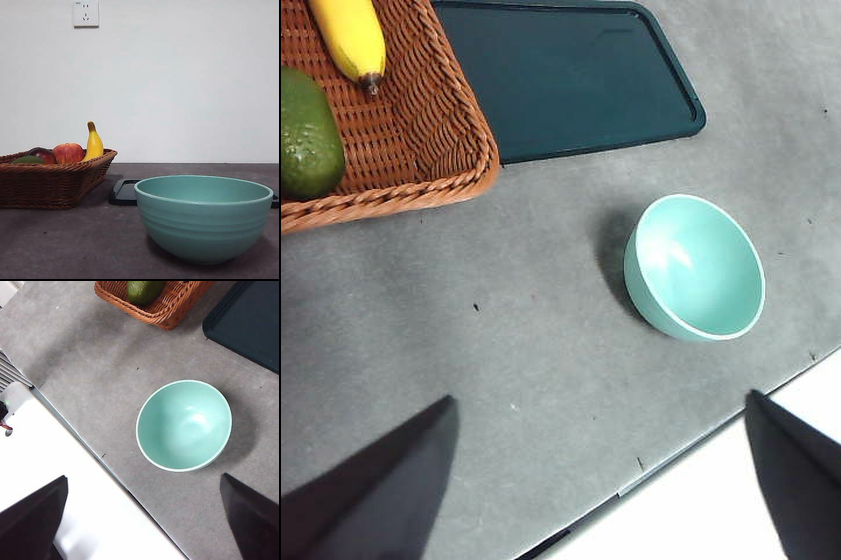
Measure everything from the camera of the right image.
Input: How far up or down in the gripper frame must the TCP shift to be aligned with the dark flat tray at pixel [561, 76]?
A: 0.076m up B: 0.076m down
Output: A
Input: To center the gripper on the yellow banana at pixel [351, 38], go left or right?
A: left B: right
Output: A
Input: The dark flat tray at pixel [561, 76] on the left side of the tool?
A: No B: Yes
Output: B
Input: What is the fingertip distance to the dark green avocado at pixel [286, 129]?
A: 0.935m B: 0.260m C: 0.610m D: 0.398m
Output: B
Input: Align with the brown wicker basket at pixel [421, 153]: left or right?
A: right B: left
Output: B
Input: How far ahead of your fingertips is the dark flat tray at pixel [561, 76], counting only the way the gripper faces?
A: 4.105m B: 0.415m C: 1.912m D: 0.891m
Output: B
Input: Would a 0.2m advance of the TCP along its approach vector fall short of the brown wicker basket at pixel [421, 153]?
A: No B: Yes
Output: B
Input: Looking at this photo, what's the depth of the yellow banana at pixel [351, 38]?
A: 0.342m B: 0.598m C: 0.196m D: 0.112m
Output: A
